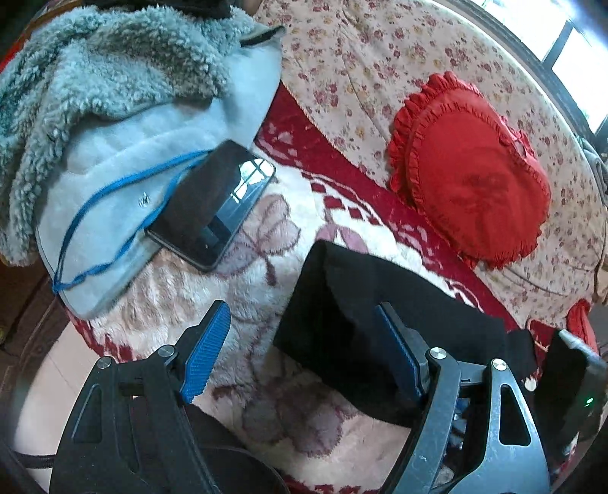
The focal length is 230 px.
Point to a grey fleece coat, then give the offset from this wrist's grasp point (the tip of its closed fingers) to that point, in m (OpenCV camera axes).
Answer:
(125, 125), offset (-0.153, -0.142, 0.009)

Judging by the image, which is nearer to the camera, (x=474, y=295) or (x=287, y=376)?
(x=287, y=376)

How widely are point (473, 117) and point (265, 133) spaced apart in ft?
1.218

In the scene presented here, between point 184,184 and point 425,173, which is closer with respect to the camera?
point 184,184

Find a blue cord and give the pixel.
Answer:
(106, 190)

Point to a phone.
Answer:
(212,205)

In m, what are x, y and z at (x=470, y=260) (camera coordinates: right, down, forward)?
(0.396, 0.028, 0.445)

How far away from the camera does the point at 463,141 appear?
309 mm

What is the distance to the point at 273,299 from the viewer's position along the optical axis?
18.9 centimetres

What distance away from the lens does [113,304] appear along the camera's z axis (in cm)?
14.9

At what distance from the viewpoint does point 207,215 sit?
20.5 centimetres

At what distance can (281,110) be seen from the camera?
1.111ft

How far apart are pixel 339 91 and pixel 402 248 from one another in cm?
39.0

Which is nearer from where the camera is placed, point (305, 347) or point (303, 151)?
point (305, 347)

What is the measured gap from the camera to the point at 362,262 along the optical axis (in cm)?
21.1

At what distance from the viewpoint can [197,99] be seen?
0.674ft

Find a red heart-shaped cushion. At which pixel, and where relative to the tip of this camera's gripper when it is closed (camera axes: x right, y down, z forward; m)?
(467,170), offset (0.301, -0.175, 0.196)

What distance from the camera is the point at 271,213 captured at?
0.792 feet

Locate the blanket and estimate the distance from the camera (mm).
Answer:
(235, 273), 194 mm

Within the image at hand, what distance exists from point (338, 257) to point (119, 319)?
0.204 meters

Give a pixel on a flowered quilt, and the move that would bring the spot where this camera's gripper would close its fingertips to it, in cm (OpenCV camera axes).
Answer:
[361, 76], offset (13.7, -42.9, 28.7)

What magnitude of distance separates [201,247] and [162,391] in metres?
0.150

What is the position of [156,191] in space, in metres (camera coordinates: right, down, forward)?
(-0.137, -0.054, 0.186)
